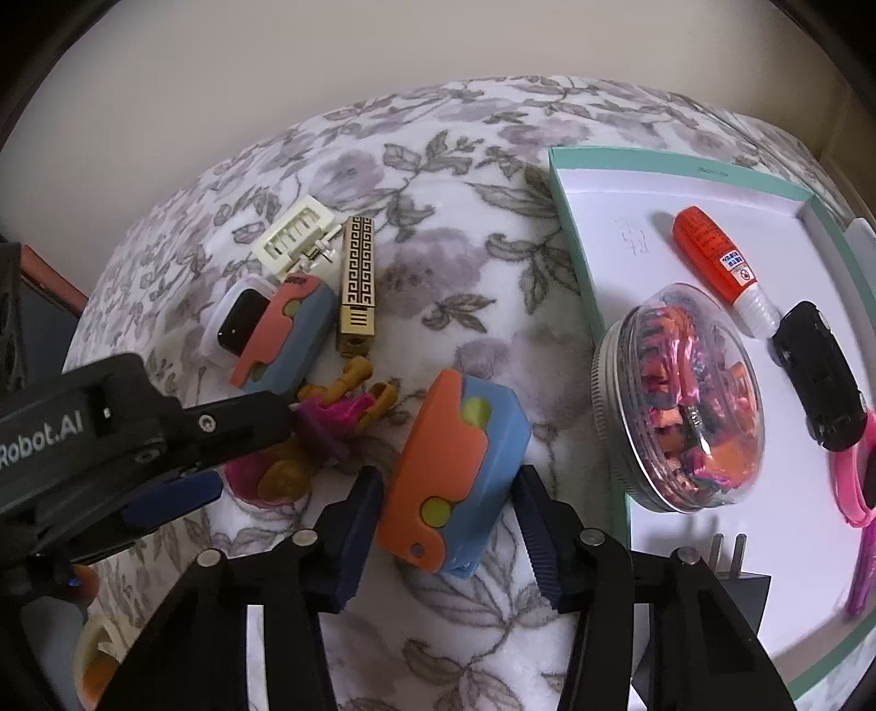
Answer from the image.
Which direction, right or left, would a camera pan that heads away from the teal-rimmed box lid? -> Left
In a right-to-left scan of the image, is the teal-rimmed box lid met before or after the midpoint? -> Before
